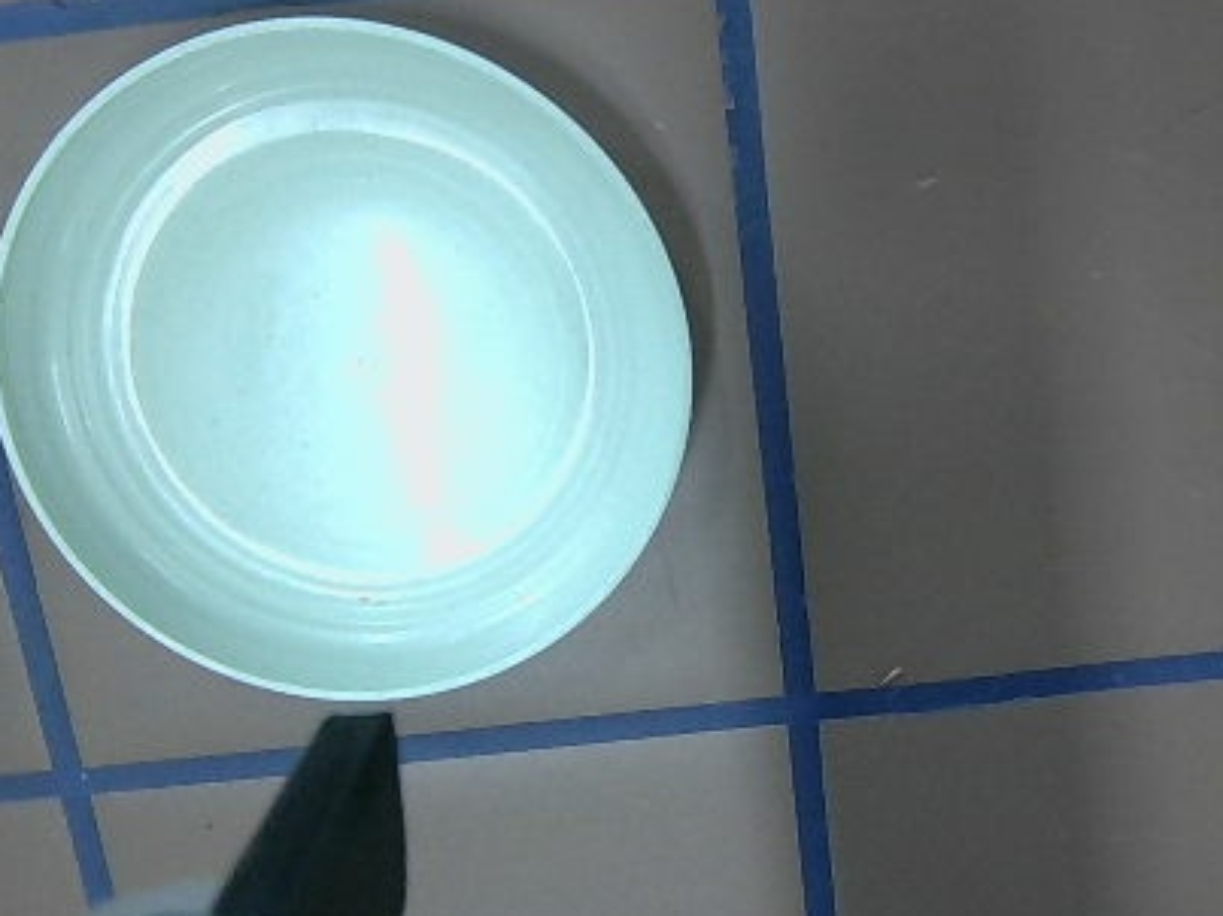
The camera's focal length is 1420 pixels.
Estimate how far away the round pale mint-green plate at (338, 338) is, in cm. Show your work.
Actual span ≈ 19.8 cm
Edges: (20, 200), (658, 519)
Span in the image = √((658 − 20)² + (519 − 200)²) = 713 px
Depth = focal length × actual span ÷ span in the image = 1420 × 19.8 ÷ 713 = 39.4 cm
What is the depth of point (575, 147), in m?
0.389
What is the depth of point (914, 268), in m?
0.419
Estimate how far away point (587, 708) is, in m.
0.456
